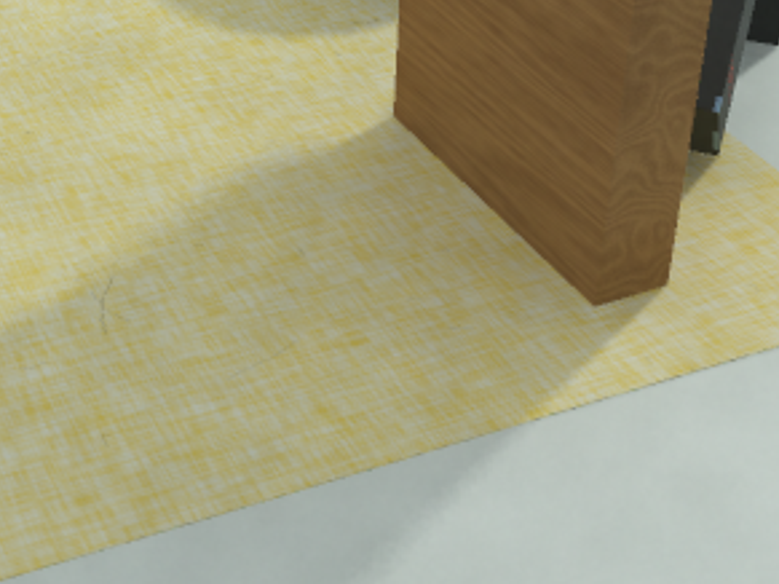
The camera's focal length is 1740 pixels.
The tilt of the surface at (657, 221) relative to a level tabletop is 90°.
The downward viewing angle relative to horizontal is 36°.
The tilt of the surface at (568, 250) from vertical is 0°.
